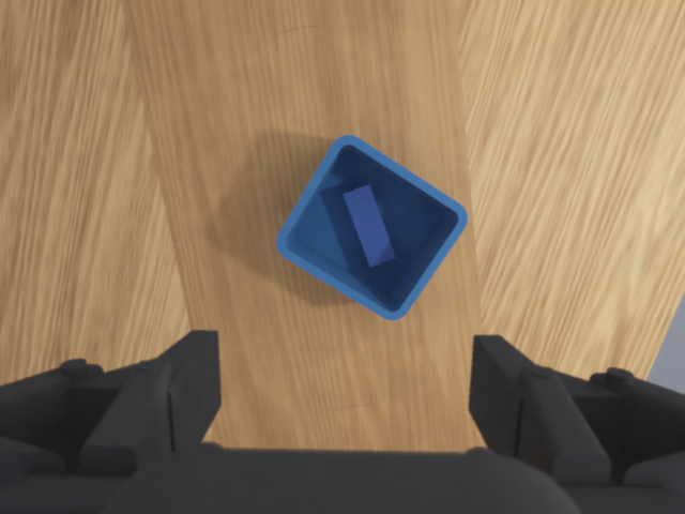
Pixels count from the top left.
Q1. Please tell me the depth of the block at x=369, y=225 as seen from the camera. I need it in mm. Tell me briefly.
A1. In this image, the depth of the block at x=369, y=225 is roughly 385 mm.

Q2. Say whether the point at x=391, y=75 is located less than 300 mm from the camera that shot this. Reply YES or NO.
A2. NO

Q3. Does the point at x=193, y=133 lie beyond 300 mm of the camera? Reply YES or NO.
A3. YES

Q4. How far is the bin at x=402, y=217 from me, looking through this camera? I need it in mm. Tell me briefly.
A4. From the lens, the bin at x=402, y=217 is about 405 mm away.

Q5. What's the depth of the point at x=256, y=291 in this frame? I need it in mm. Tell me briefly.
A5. From where the picture was taken, the point at x=256, y=291 is about 423 mm away.

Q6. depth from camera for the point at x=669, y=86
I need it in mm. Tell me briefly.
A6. The estimated depth of the point at x=669, y=86 from the camera is 385 mm.

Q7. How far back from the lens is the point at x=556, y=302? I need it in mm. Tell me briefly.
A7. In this image, the depth of the point at x=556, y=302 is roughly 422 mm.

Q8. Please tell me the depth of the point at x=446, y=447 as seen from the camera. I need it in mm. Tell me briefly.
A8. The point at x=446, y=447 lies at roughly 451 mm from the camera.

